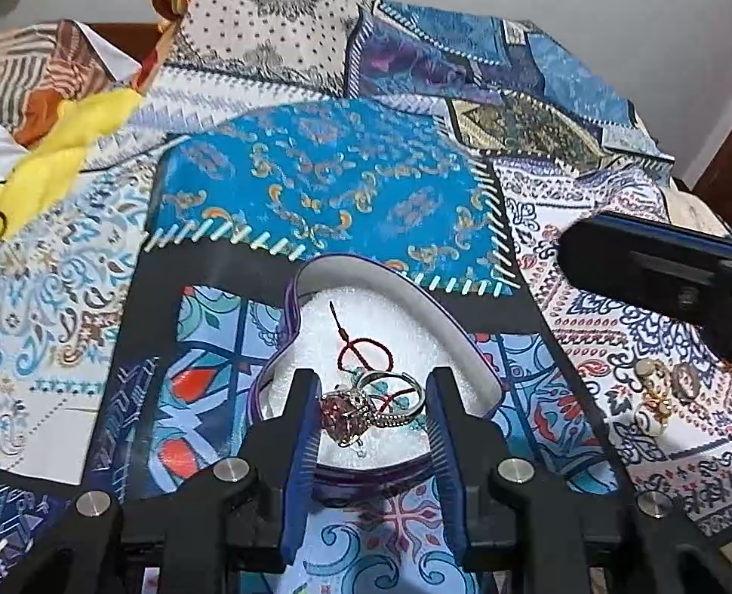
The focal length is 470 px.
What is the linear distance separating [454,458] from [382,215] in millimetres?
215

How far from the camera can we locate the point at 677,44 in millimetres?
1374

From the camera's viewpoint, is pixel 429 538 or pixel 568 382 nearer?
pixel 429 538

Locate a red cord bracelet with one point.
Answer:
(364, 352)

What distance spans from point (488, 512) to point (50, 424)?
195 millimetres

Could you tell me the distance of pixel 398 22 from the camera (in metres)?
0.628

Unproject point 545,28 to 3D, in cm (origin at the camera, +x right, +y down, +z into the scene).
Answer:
(63.3, -94.2, 135.1)

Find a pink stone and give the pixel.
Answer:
[355, 417]

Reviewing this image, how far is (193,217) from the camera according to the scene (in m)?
0.226

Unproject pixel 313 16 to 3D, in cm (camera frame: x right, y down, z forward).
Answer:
(-6.9, -35.7, 51.4)

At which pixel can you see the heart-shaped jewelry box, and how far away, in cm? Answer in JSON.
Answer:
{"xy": [454, 336], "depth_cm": 19.9}

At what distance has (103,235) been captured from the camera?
218 mm

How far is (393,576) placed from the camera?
0.146 m

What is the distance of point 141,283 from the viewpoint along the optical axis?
0.696 ft

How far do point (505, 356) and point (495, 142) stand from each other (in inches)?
11.08

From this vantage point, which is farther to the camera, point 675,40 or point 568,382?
point 675,40

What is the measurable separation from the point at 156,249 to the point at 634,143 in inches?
27.62

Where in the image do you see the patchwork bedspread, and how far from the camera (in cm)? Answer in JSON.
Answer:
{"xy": [330, 180], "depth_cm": 29.1}

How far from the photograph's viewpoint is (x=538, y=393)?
21.6 cm

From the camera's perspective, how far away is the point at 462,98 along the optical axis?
18.77 inches

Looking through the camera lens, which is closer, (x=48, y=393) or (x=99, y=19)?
(x=48, y=393)
